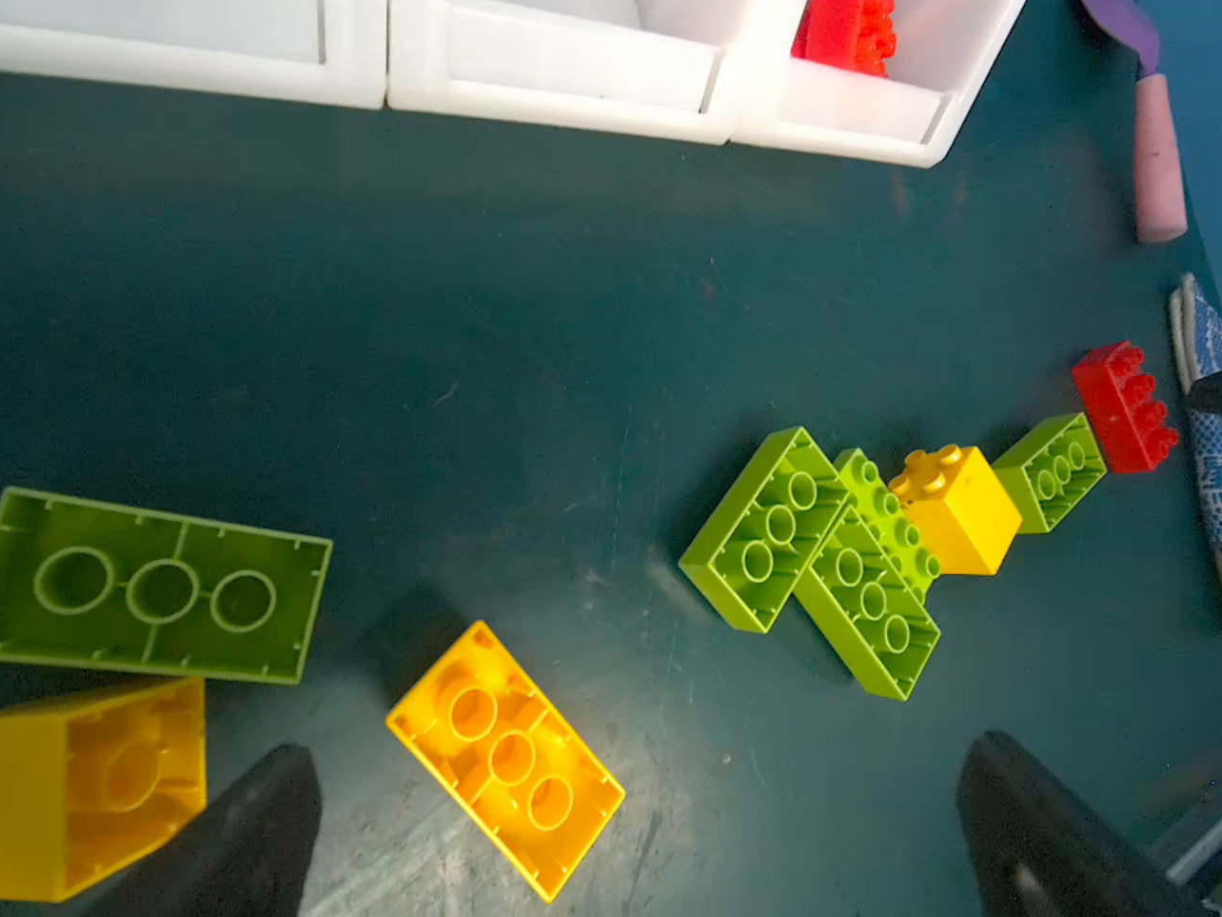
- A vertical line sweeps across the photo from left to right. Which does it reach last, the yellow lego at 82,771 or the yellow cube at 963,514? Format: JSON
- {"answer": "the yellow cube"}
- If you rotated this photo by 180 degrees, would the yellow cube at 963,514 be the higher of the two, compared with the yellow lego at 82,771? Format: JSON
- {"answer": "no"}
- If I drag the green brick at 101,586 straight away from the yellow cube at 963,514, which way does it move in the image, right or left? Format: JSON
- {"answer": "left"}
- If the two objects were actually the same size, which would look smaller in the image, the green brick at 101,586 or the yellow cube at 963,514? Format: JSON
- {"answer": "the yellow cube"}
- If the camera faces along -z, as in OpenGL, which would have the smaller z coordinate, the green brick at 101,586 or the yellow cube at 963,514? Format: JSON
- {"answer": "the yellow cube"}
